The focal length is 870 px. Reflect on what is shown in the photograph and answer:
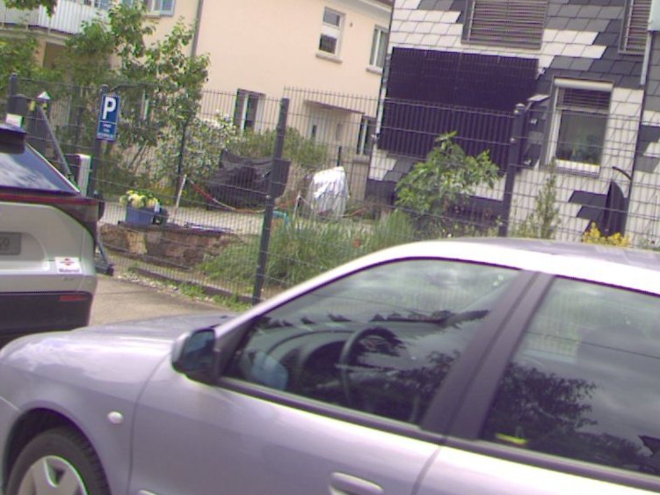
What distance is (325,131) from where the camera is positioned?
27.6m

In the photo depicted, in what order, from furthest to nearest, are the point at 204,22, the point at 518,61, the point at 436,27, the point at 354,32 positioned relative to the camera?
the point at 354,32, the point at 204,22, the point at 436,27, the point at 518,61

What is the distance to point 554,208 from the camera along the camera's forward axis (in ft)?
44.2

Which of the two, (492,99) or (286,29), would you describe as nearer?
(492,99)

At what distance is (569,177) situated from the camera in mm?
15467

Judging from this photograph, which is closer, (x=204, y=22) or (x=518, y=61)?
(x=518, y=61)

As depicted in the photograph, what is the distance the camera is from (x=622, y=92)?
14.8 meters

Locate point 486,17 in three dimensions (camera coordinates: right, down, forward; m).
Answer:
(3.11, -4.44, 16.94)

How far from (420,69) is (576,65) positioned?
3551 millimetres

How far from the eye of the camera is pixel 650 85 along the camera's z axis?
12.9 metres

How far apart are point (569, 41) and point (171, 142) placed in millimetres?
11697

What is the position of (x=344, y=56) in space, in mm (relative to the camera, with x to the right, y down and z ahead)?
(517, -5767, 27416)

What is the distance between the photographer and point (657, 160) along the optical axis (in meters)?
12.9

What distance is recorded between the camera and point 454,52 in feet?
56.5

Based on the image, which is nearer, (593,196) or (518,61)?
(593,196)

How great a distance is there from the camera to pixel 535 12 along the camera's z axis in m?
16.1

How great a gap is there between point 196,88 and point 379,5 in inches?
391

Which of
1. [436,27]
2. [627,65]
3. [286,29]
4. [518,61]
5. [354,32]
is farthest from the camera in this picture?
[354,32]

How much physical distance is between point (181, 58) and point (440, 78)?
5.74 meters

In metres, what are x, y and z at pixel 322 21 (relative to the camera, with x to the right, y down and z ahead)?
(-0.20, -6.57, 26.39)

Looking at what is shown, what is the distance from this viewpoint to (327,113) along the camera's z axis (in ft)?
90.2

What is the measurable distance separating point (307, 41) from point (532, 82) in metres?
11.5

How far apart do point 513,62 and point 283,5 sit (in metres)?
10.7
